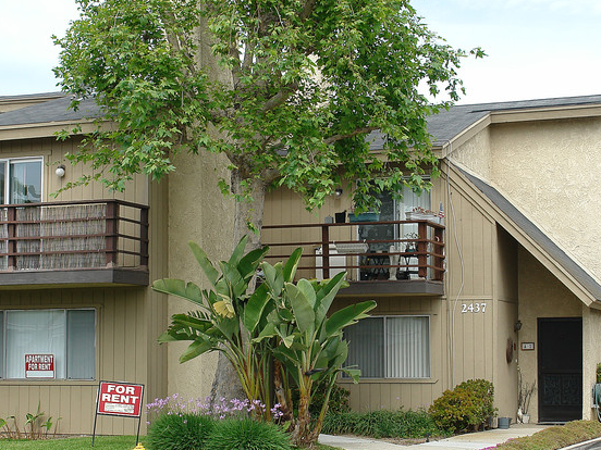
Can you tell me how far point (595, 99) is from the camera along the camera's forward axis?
23.8 meters

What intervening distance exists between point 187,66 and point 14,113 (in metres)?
5.80

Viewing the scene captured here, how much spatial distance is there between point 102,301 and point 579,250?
1086 centimetres

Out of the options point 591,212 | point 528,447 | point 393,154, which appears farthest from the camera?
point 591,212

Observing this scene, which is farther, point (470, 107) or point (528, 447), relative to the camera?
point (470, 107)

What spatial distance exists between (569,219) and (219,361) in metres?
10.2

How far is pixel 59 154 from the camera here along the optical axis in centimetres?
2018

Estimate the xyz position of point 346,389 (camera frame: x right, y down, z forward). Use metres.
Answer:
(0.93, 3.30, 20.88)

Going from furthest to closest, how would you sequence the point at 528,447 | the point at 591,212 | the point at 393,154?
the point at 591,212
the point at 393,154
the point at 528,447

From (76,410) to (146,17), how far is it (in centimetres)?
739

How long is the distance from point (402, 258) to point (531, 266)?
3735mm

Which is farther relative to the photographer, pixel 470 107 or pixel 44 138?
pixel 470 107

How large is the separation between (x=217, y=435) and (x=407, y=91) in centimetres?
655

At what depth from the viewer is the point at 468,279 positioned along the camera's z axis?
68.6ft

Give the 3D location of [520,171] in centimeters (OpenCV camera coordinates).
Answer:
(503, -122, 2412)

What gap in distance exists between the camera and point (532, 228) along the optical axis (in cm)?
2249

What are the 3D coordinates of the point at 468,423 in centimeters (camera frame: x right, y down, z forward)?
(316, 373, 1962)

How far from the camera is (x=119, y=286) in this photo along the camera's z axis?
19.4 meters

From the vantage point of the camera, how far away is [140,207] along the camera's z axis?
1899 centimetres

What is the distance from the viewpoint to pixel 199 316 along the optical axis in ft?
53.8

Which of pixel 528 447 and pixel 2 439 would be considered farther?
pixel 2 439

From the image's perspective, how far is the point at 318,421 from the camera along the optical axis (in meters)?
16.2

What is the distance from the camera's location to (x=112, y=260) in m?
18.5
